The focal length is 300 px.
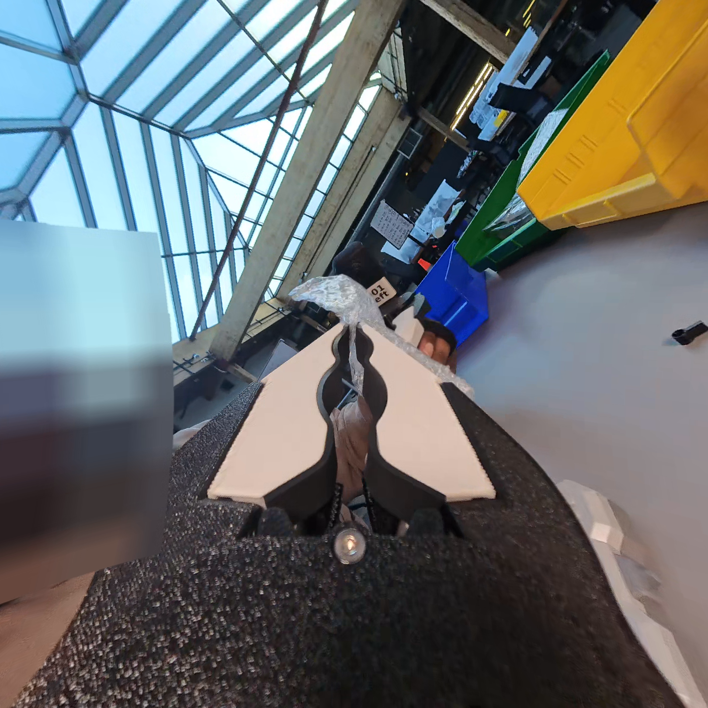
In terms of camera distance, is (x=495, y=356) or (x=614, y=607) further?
(x=495, y=356)

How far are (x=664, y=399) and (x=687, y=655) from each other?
0.416 feet

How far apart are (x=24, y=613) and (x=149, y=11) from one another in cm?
655.0

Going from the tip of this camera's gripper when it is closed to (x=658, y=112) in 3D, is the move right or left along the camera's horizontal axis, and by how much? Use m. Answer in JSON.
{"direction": "right", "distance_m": 0.223}

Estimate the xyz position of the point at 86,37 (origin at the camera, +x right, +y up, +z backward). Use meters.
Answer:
(-3.447, 4.084, -3.828)

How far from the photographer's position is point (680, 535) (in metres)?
0.140

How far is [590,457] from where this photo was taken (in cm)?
20.2

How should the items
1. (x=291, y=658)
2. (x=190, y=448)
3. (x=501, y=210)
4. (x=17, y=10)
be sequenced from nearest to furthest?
(x=291, y=658)
(x=190, y=448)
(x=501, y=210)
(x=17, y=10)

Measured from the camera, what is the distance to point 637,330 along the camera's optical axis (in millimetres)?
231

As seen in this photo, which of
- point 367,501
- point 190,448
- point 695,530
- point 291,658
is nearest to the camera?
point 291,658

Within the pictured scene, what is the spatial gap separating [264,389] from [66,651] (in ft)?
0.198

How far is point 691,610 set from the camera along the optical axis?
0.405ft

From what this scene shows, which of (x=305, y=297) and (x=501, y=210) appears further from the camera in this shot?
(x=501, y=210)

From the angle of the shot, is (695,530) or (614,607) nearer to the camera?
(614,607)

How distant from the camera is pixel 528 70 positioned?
2.908m

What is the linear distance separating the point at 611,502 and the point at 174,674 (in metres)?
0.225

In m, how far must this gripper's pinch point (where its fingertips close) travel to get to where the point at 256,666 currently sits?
0.127

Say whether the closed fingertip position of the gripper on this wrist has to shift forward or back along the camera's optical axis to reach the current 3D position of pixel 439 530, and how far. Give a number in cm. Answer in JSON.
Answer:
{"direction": "back", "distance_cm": 9.6}

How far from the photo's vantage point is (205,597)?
0.045 metres

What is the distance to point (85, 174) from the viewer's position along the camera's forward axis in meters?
4.759

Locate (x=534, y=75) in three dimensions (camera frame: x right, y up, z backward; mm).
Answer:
(1774, 2740, -2926)

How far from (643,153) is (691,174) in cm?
4.2

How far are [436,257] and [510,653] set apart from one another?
298.4 cm

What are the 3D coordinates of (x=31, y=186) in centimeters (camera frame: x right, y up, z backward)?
(-454.5, 236.7, -418.7)

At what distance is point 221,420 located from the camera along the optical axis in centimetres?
8.2

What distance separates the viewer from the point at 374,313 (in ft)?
0.539

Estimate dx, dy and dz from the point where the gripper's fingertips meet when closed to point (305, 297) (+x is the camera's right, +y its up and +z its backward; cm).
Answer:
(-2.7, 1.6, -1.1)
